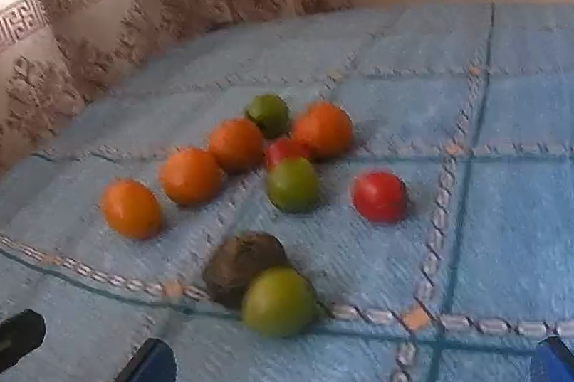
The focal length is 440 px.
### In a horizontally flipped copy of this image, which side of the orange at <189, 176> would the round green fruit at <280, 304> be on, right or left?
left

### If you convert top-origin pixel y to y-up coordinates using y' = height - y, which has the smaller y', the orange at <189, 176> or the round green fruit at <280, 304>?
the round green fruit

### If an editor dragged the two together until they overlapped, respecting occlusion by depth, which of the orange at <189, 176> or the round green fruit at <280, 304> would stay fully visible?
the round green fruit

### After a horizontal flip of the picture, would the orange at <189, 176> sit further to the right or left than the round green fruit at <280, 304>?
right

